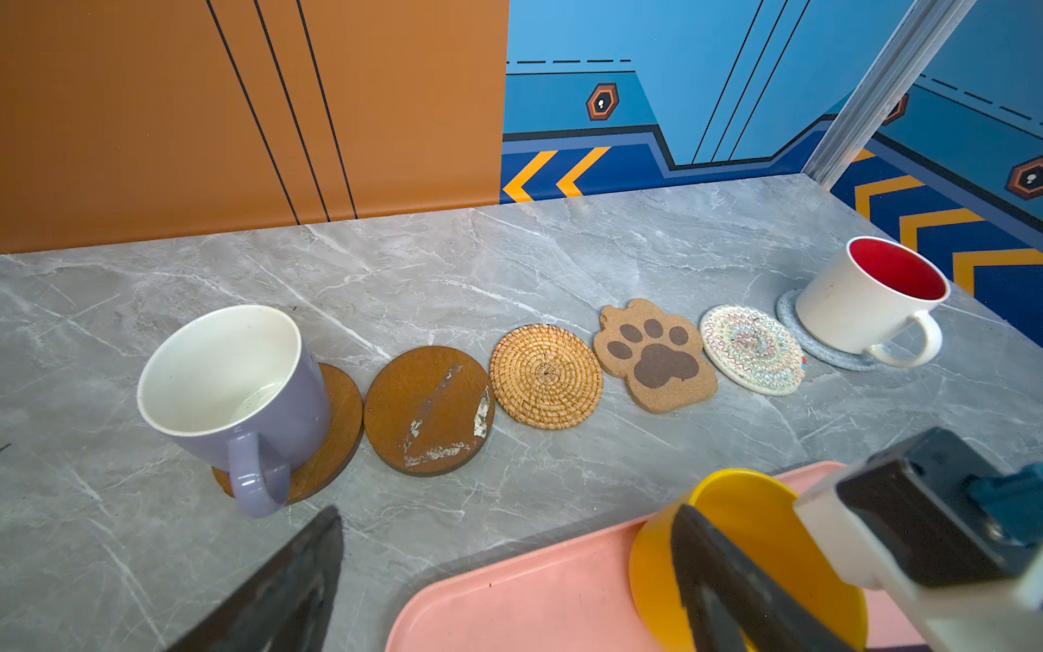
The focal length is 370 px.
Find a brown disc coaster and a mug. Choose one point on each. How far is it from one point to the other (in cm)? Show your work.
Brown disc coaster: pixel (429, 401), depth ~ 30.9 cm
Mug: pixel (878, 288), depth ~ 32.7 cm
Difference in the image plane ~ 40.8 cm
Depth difference = 32.7 - 30.9 = 1.8 cm
Distance = sqrt(difference in the image plane**2 + depth difference**2) = sqrt(40.8**2 + 1.8**2) = 40.8 cm
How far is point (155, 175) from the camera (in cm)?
40.3
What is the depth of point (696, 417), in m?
0.331
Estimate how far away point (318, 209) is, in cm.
48.1
